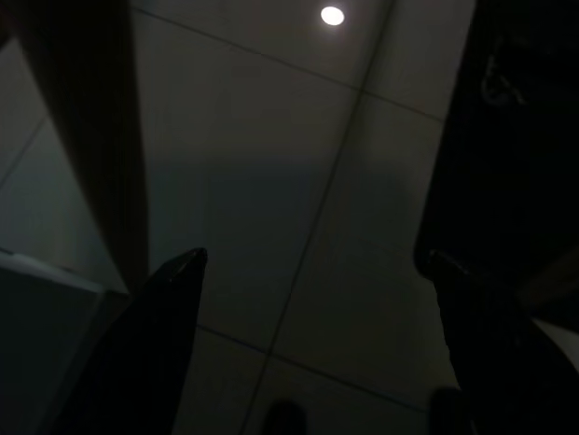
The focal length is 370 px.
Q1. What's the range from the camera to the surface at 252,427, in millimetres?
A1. about 615 millimetres

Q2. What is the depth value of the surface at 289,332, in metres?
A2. about 0.667 metres

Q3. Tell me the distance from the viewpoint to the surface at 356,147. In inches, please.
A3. about 32.0 inches

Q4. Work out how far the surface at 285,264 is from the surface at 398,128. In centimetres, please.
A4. about 40.2 centimetres

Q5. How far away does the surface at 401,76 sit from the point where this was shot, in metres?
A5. about 0.874 metres

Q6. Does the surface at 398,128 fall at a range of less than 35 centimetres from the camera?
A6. no

